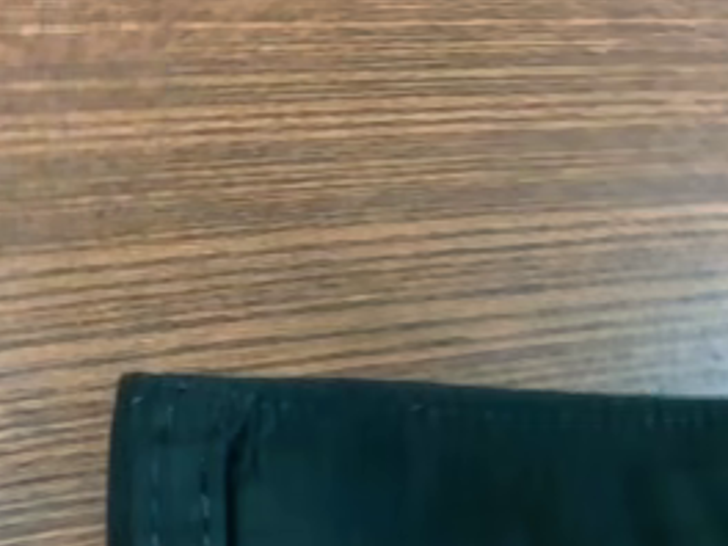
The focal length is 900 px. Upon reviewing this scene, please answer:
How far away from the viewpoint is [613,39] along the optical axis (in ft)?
0.516

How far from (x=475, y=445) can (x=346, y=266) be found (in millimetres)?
32

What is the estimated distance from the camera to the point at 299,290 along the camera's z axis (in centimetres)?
13.0

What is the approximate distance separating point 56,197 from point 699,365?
10.1 centimetres

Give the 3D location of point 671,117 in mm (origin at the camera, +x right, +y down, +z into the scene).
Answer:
(52, -26, 156)

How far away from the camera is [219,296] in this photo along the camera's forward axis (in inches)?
4.98

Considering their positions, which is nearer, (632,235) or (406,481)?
(406,481)

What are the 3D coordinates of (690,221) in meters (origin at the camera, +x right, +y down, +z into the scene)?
(0.054, -0.008, 0.151)

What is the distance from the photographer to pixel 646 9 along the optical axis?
161 millimetres

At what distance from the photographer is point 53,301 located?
12.0 cm

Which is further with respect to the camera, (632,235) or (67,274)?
(632,235)

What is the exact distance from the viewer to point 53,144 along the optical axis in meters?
0.127

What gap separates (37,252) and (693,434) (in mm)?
101

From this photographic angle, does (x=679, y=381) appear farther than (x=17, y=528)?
Yes

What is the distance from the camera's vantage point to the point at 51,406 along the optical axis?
0.116 m

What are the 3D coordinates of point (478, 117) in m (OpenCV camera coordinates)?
(0.018, -0.024, 0.146)

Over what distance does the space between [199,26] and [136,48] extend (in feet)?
0.034

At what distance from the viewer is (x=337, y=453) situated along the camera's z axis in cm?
12.3

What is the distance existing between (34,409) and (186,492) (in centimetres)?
2.3

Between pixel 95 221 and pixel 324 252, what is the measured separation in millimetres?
33

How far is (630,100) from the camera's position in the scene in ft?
0.507
